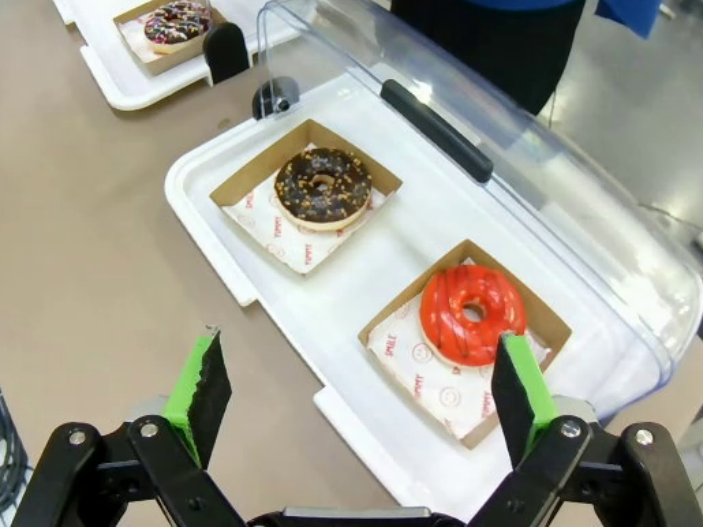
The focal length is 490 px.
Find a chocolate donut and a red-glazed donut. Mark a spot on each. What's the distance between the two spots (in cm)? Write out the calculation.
Chocolate donut: pixel (324, 184), depth ≈ 47.9 cm
Red-glazed donut: pixel (466, 342), depth ≈ 38.6 cm
Difference in the image plane ≈ 17.9 cm
Depth difference = 47.9 - 38.6 = 9.3 cm
Distance = sqrt(difference in the image plane^2 + depth difference^2) = sqrt(17.9^2 + 9.3^2) = 20.2 cm
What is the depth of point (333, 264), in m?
0.46
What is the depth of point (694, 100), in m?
2.01
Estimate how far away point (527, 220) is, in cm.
27.5
